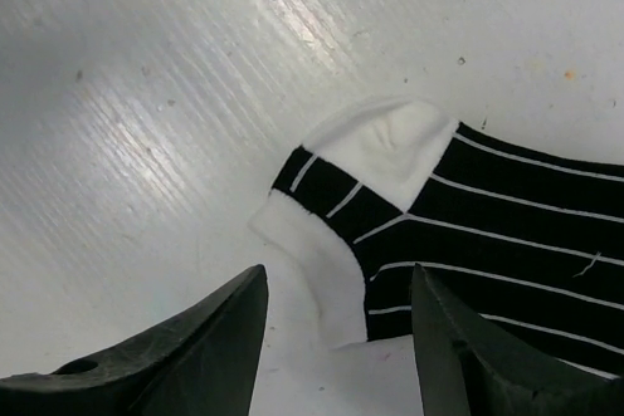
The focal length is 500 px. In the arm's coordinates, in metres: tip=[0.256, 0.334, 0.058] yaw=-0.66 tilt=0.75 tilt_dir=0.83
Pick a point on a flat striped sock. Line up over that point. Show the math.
Flat striped sock: at (534, 259)
Spot straight below the gripper: (333, 250)
Gap right in the picture ≈ 0.079 m
Gap up in the picture ≈ -0.004 m
Picture right, in the arm's axes = (cos(yaw), sin(yaw)) = (cos(-0.66), sin(-0.66)) = (0.790, -0.613)
Picture up, in the arm's axes = (-sin(yaw), cos(yaw)) = (0.613, 0.790)
Move = gap right · picture right + gap up · picture up = 0.079 · (0.790, -0.613) + (-0.004) · (0.613, 0.790) = (0.060, -0.052) m
Goal = tip + move = (0.256, 0.334) + (0.060, -0.052) = (0.316, 0.282) m
Distance to move = √(0.060² + (-0.052)²) = 0.079 m
Lined up already (within 0.02 m)? 0.079 ≥ 0.02, so no
